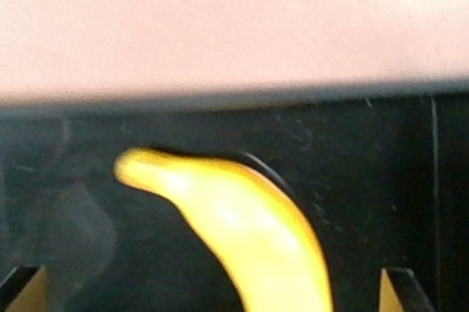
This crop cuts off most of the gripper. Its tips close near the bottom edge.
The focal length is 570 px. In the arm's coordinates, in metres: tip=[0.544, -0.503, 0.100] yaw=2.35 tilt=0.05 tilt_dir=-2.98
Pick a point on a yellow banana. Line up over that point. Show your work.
Yellow banana: at (241, 214)
Spot straight below the gripper: (221, 230)
Gap right in the image ≈ 0.008 m
Gap up in the image ≈ 0.006 m
Image right, in the arm's axes = (cos(yaw), sin(yaw)) = (cos(2.35), sin(2.35)) = (-0.703, 0.711)
Image up, in the arm's axes = (-sin(yaw), cos(yaw)) = (-0.711, -0.703)
Move = gap right · image right + gap up · image up = 0.008 · (-0.703, 0.711) + 0.006 · (-0.711, -0.703) = (-0.010, 0.001) m
Target = tip + move = (0.544, -0.503) + (-0.010, 0.001) = (0.534, -0.502) m
Length of the move = √((-0.010)² + 0.001²) = 0.010 m
Already lined up (within 0.02 m)? 0.010 < 0.02, so yes
